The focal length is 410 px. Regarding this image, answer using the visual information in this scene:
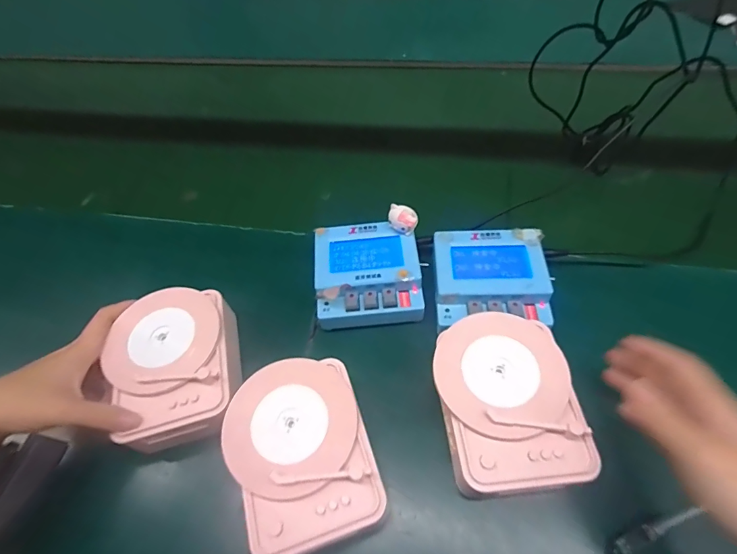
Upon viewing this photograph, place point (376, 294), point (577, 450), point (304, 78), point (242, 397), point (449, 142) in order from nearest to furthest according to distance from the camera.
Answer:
point (577, 450) → point (242, 397) → point (376, 294) → point (449, 142) → point (304, 78)

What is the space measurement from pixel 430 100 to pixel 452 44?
11.2 cm

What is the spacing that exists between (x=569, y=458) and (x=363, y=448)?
145 millimetres

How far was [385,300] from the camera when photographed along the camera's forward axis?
0.38 metres

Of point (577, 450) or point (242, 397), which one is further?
point (242, 397)

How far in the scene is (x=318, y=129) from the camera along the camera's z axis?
656mm

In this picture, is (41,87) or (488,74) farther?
(41,87)

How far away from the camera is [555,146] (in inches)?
22.20

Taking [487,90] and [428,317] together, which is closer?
[428,317]

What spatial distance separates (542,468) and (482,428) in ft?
0.15

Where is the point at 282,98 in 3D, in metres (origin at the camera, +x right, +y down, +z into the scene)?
(-0.174, -0.359, 0.824)

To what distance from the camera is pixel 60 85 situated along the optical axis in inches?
38.05

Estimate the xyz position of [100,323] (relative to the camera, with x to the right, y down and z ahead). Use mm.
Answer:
(-237, 41, 361)

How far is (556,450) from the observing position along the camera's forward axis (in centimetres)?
28.9

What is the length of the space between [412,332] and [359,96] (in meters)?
0.64

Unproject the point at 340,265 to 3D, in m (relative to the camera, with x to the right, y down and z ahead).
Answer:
(-0.027, -0.011, 0.397)

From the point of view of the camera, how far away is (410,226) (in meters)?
0.39

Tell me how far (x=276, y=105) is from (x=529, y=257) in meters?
0.65

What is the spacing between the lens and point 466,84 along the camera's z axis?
862 millimetres

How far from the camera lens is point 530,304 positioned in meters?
0.37

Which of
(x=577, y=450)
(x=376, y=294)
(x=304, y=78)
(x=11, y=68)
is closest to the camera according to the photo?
(x=577, y=450)

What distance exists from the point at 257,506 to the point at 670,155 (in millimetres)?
582

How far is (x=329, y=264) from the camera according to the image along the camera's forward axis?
396mm
